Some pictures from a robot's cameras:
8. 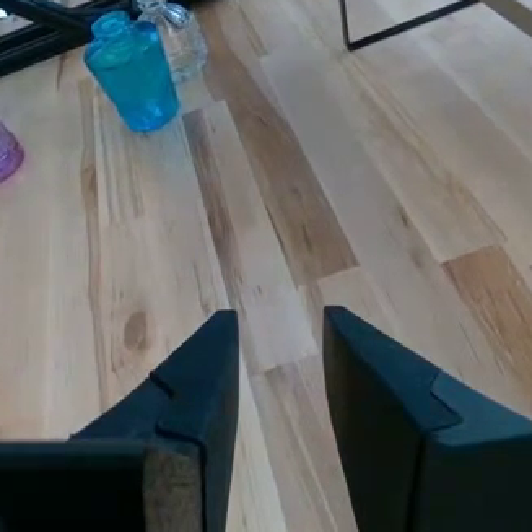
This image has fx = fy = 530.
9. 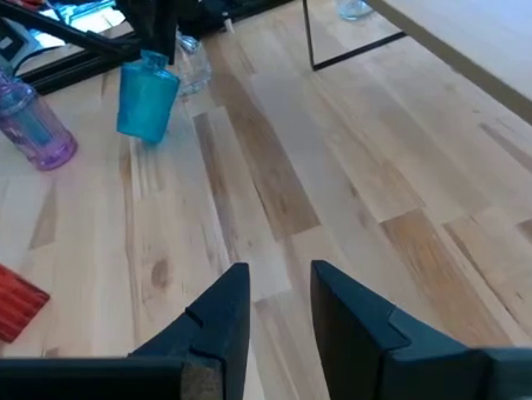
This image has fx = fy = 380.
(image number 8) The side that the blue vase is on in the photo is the left.
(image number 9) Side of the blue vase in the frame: left.
